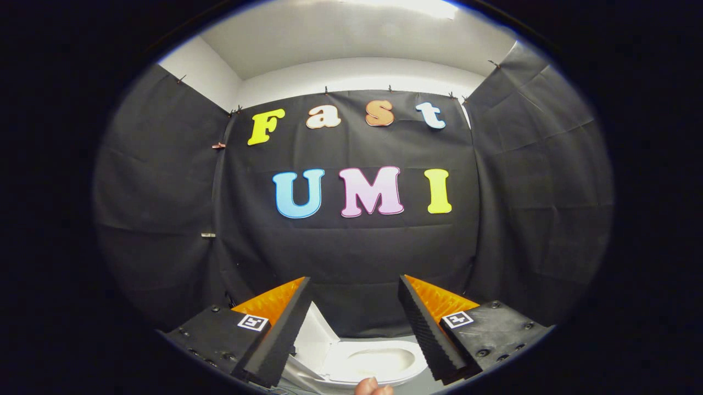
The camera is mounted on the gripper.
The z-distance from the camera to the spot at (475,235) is 99.3 centimeters.
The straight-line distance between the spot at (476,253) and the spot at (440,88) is 157.0 centimeters.
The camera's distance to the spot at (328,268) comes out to 94.7 centimeters.
